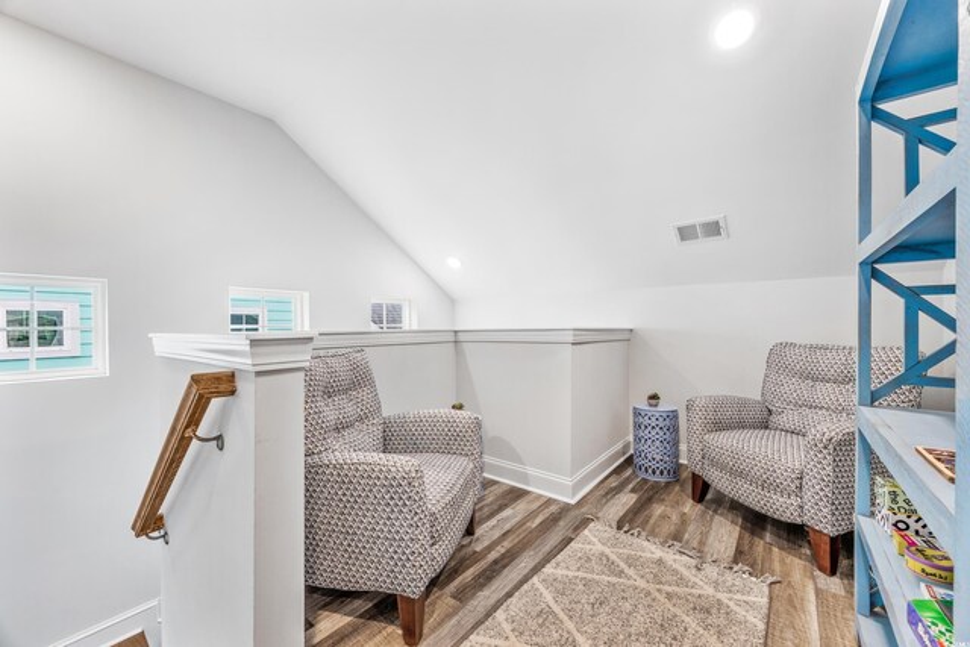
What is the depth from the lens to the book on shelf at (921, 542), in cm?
113.2
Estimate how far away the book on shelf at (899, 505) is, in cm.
123.5
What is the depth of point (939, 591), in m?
0.951
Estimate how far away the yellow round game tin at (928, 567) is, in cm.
101.0
